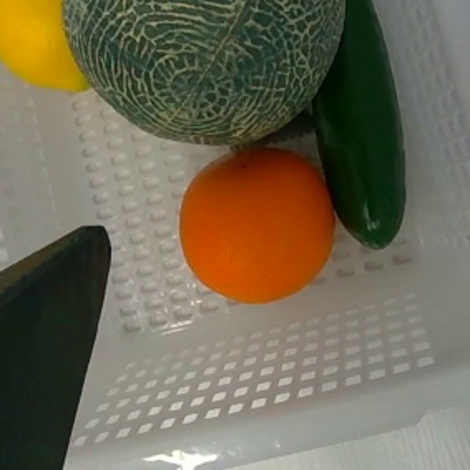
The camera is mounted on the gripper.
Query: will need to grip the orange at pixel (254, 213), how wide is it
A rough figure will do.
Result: Approximately 72mm
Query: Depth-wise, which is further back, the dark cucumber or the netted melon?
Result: The dark cucumber
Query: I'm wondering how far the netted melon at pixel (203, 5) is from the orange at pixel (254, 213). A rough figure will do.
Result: Approximately 97mm
